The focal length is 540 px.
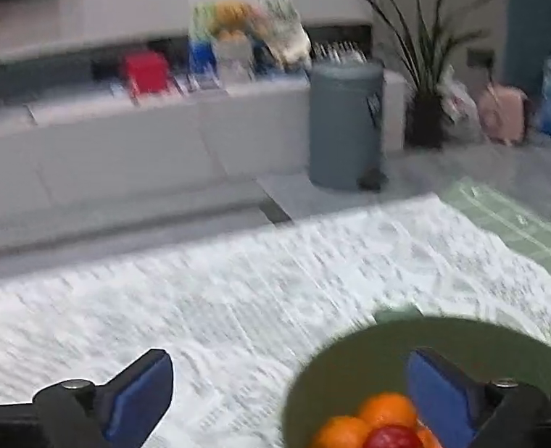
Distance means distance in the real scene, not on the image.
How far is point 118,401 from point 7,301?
0.488m

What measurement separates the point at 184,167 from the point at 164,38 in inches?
19.50

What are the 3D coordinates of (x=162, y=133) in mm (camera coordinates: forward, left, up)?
(1710, 367, 294)

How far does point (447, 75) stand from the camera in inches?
83.70

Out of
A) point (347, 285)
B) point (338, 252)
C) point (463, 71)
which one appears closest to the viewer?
point (347, 285)

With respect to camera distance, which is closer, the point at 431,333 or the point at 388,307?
the point at 431,333

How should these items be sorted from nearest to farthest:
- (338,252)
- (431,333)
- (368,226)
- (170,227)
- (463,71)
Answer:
(431,333)
(338,252)
(368,226)
(170,227)
(463,71)

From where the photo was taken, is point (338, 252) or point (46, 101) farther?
point (46, 101)

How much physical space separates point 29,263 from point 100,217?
30.3 cm

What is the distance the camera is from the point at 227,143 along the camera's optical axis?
1.802 metres

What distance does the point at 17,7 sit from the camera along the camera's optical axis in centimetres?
158.3

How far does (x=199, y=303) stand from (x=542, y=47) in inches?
101.00

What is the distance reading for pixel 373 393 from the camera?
0.353 m

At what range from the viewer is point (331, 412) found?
33.0cm

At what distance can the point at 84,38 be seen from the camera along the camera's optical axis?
5.666 feet

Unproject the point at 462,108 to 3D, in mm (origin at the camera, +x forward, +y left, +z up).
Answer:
(2137, -781, 486)

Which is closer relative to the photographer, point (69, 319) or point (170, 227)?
point (69, 319)

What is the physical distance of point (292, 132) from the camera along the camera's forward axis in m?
1.873

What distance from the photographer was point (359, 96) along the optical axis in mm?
1638

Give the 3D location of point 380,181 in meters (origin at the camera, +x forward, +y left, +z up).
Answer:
(1.798, -0.352, 0.143)

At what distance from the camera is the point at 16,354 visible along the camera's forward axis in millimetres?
449

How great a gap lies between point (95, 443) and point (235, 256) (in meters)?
0.521

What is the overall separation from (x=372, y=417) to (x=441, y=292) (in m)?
0.232
